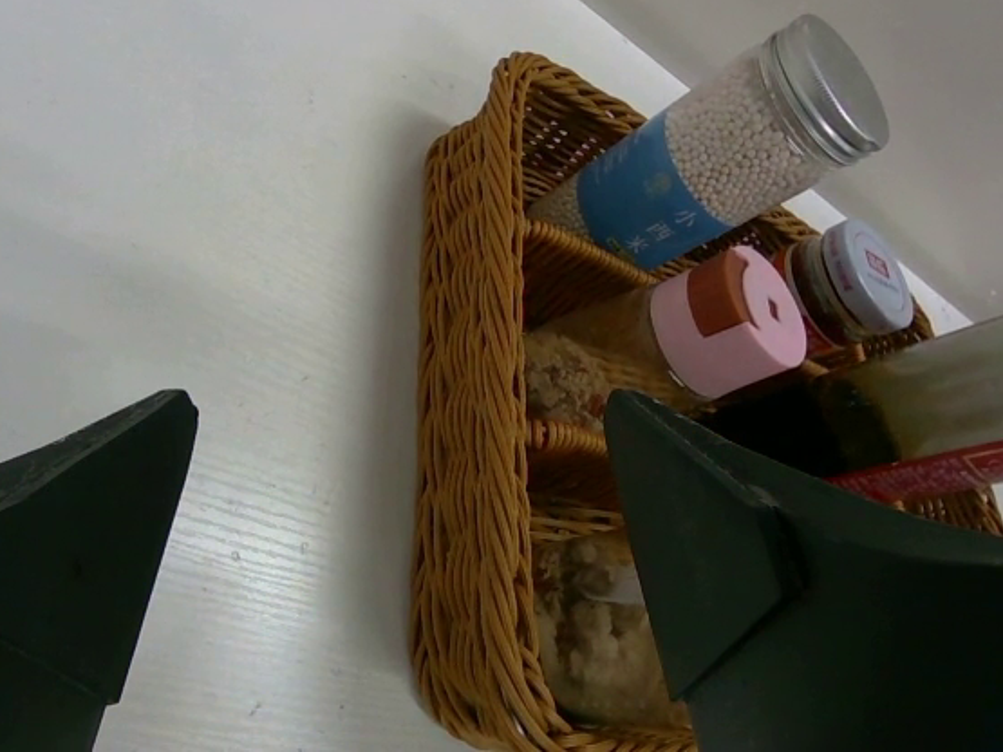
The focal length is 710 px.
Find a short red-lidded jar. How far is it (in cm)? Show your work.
Location: (843, 273)
Edge pixels: (825, 234), (865, 338)
Size in the image = √((865 - 825)² + (338 - 234)²) = 111 px
Actual size ≈ 5.6 cm
Depth = focal length × actual size / size in the image = 710 × 5.6 / 111 = 35.8 cm
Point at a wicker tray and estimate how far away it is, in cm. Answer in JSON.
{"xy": [510, 481], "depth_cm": 21.8}
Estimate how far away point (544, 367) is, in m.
0.29
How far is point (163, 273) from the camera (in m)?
0.25
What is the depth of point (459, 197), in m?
0.31
